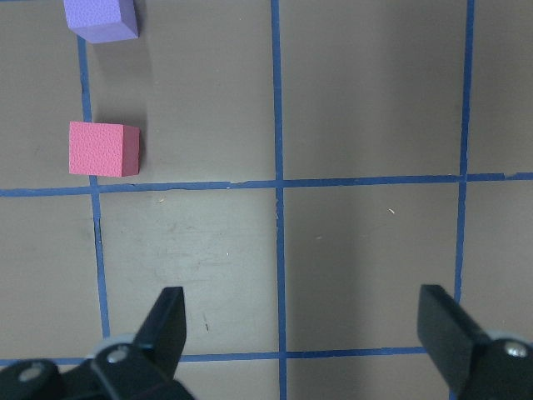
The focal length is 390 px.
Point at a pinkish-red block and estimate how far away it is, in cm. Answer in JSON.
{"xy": [102, 149], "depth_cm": 43.9}
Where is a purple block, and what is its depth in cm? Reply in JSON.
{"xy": [101, 21], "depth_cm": 41.7}
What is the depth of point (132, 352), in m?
0.10
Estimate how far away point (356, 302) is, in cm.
53.3
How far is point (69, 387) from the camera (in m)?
0.10
